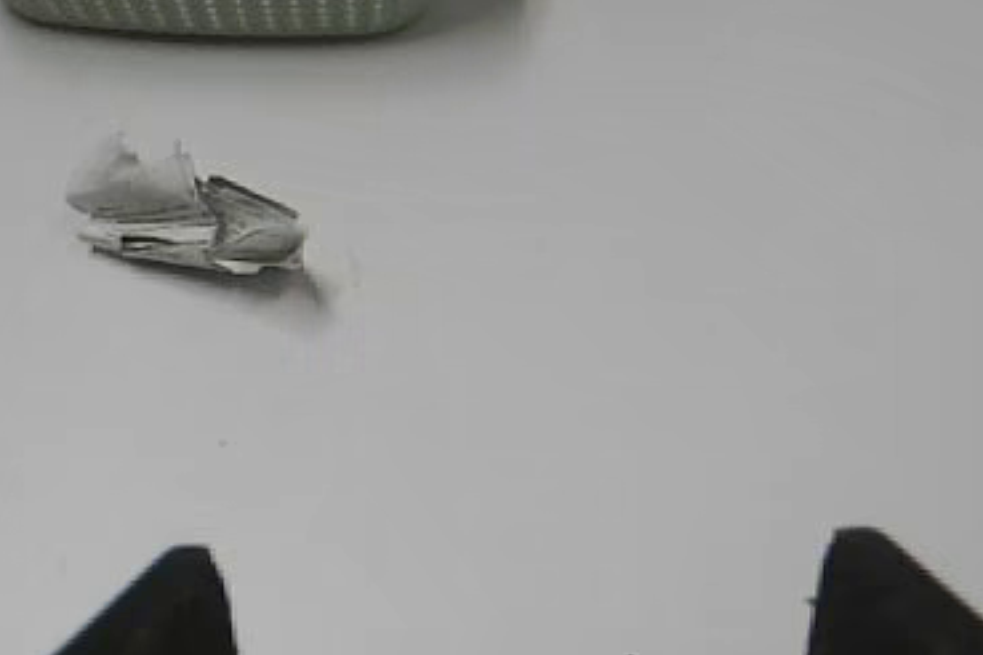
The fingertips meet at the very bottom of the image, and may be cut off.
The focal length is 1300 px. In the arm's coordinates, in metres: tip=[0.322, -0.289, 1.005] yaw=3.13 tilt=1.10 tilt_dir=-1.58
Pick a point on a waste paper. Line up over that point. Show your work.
Waste paper: at (182, 217)
Going straight down, the gripper lands: below the image
Offset right in the image ≈ -0.112 m
Offset up in the image ≈ 0.261 m
Image right, in the arm's axes = (cos(yaw), sin(yaw)) = (cos(3.13), sin(3.13)) = (-1.000, 0.012)
Image up, in the arm's axes = (-sin(yaw), cos(yaw)) = (-0.012, -1.000)
Move = offset right · image right + offset up · image up = -0.112 · (-1.000, 0.012) + 0.261 · (-0.012, -1.000) = (0.109, -0.262) m
New position = tip + move = (0.322, -0.289) + (0.109, -0.262) = (0.431, -0.551) m
Distance to move = √(0.109² + (-0.262)²) = 0.284 m
Already lined up (within 0.02 m)? 0.284 ≥ 0.02, so no
